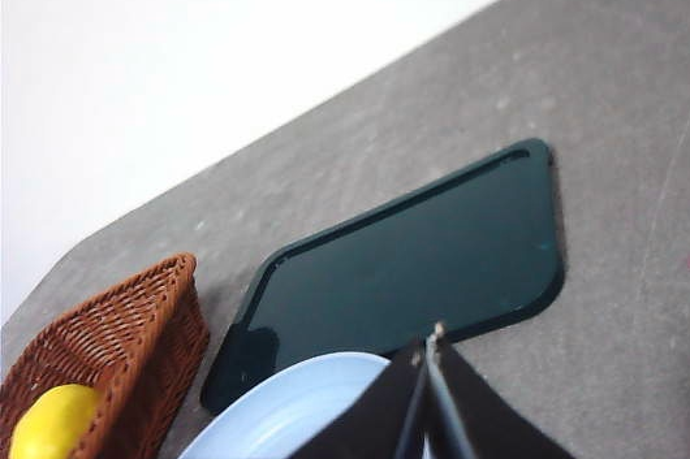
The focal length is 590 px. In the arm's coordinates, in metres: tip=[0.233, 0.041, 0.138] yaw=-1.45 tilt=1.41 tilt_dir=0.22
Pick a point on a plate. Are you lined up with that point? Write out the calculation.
Plate: pixel (292, 411)
Where the gripper would land if lowered vertically: below the picture
Offset right in the picture ≈ -0.148 m
Offset up in the picture ≈ 0.137 m
Picture right, in the arm's axes = (cos(yaw), sin(yaw)) = (cos(-1.45), sin(-1.45)) = (0.121, -0.993)
Picture up, in the arm's axes = (-sin(yaw), cos(yaw)) = (0.993, 0.121)
Move = offset right × picture right + offset up × picture up = -0.148 × (0.121, -0.993) + 0.137 × (0.993, 0.121) = (0.118, 0.164) m
Goal = tip + move = (0.233, 0.041) + (0.118, 0.164) = (0.351, 0.205) m
Distance to move = √(0.118² + 0.164²) = 0.202 m
Lined up (within 0.02 m)? 0.202 ≥ 0.02, so no
